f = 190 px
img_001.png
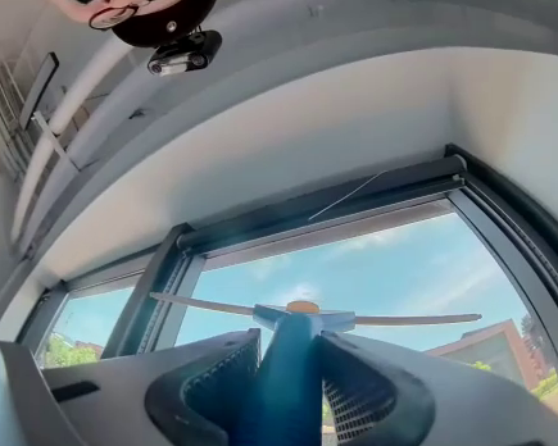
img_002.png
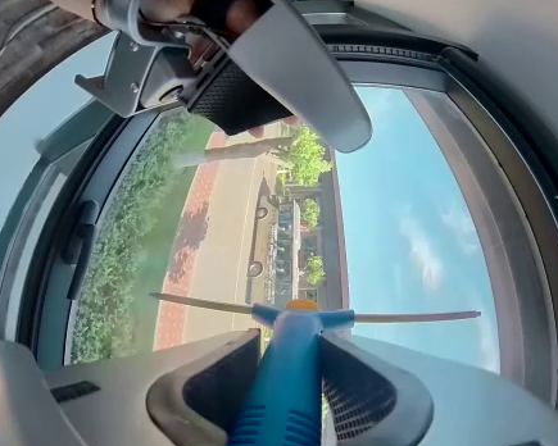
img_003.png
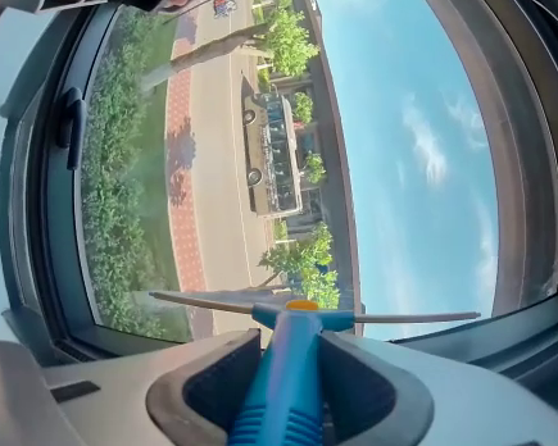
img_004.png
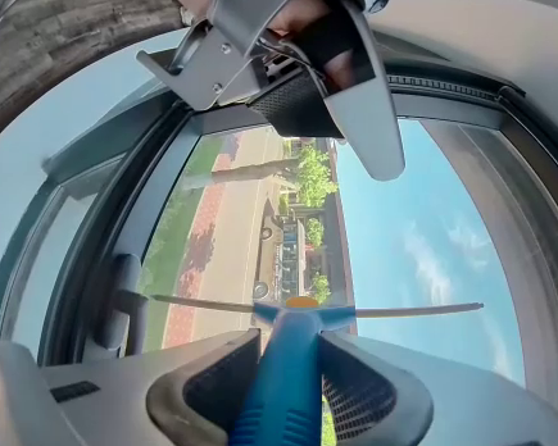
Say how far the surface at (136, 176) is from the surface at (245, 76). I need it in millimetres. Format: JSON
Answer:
{"estimate_mm": 270}
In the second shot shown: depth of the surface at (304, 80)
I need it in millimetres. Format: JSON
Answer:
{"estimate_mm": 73}
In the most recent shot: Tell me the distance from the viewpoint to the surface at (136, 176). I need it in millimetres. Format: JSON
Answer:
{"estimate_mm": 271}
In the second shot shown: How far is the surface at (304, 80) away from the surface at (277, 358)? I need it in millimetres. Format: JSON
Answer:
{"estimate_mm": 128}
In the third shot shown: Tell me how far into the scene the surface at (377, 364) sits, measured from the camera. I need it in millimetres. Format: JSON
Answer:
{"estimate_mm": 56}
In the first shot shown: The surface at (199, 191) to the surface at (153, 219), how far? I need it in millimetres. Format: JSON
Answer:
{"estimate_mm": 246}
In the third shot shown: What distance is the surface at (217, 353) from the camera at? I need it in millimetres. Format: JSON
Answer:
{"estimate_mm": 68}
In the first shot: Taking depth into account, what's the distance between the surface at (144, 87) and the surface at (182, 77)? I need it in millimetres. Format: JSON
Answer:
{"estimate_mm": 149}
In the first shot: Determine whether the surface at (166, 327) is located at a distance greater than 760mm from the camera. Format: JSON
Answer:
{"estimate": false}
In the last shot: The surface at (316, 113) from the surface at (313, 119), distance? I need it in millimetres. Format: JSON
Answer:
{"estimate_mm": 6}
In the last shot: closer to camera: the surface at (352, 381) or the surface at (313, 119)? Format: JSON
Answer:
{"estimate": "surface at (352, 381)"}
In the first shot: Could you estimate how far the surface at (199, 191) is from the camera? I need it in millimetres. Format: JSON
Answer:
{"estimate_mm": 564}
